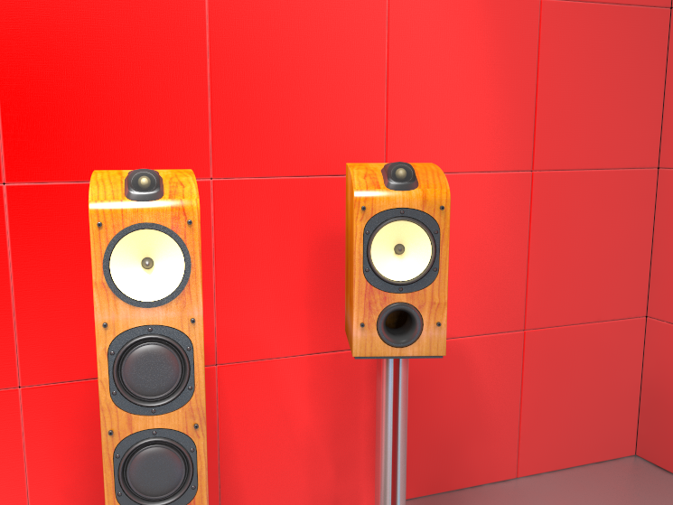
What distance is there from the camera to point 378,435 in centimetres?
185

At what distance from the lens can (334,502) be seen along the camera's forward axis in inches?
92.5

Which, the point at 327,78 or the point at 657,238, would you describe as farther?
the point at 657,238

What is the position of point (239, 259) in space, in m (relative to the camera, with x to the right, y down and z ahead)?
(-0.26, 0.02, 2.13)

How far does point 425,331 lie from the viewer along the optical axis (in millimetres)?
1724

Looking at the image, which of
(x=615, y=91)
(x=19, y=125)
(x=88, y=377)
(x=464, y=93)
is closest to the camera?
(x=19, y=125)

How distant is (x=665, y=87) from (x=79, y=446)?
6.88 ft

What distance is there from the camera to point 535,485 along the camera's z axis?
8.41 feet

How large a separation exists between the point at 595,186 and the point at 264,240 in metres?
1.11

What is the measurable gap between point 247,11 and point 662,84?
4.57 feet

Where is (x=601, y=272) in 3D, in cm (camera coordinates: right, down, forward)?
(86, 7, 263)

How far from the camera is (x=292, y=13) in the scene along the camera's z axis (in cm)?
209

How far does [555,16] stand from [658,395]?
4.22 feet

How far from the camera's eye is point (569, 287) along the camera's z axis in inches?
102

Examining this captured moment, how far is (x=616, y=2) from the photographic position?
8.19 feet

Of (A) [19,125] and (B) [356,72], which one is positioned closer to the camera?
(A) [19,125]

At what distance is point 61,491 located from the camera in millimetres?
2023

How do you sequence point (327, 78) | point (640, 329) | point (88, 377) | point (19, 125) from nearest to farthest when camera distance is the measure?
point (19, 125) < point (88, 377) < point (327, 78) < point (640, 329)

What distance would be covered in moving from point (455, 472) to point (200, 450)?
1173 millimetres

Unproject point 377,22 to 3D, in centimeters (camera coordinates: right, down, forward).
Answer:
(11, -62, 219)

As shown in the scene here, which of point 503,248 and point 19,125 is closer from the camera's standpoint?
point 19,125

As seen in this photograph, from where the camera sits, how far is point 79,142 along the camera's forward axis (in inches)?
75.9

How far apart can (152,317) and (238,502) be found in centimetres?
92
